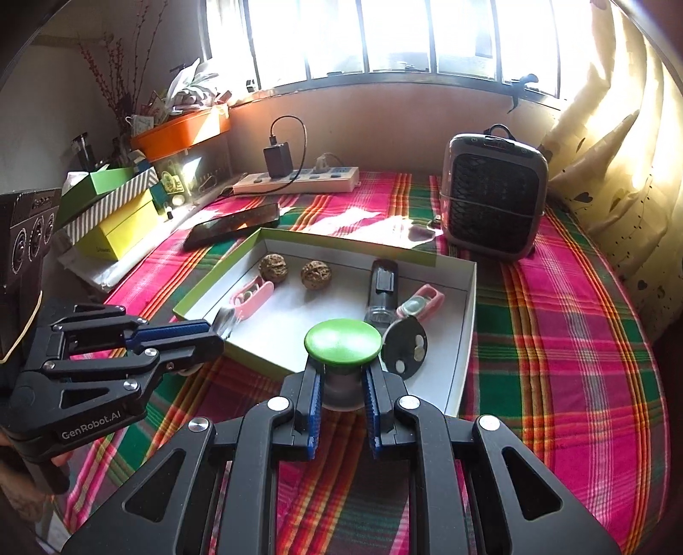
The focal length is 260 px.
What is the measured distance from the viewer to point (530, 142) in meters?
0.37

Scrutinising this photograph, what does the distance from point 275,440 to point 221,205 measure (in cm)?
52.6

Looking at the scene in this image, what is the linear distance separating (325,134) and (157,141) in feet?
1.31

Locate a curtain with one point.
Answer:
(618, 149)

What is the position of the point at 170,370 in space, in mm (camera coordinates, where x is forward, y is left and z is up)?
(114, 90, -45)

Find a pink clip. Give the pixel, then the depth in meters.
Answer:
(252, 294), 0.239 meters

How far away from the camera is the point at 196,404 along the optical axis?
0.577 feet

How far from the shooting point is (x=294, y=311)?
0.788 ft

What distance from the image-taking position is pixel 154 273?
1.091ft

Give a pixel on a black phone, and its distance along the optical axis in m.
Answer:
(234, 226), 0.370 m

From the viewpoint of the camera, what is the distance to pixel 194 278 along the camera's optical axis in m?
0.30

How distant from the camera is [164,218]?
50.0cm

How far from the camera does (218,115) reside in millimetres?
483

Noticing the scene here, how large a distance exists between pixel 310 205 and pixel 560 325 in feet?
1.27

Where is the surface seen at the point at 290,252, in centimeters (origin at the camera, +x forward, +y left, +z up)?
(30.1, 5.7, 3.9)

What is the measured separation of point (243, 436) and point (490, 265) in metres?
0.28

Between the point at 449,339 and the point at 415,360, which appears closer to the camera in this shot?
the point at 415,360

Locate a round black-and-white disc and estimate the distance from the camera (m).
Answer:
[404,341], 0.175 m

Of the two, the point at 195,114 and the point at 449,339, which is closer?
the point at 449,339

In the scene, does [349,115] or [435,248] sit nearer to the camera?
[435,248]

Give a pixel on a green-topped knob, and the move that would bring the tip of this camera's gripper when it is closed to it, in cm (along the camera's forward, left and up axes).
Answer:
(342, 341), offset (-2.2, 0.0, 1.4)

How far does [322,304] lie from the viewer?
24.2 cm

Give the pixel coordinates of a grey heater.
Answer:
(492, 197)
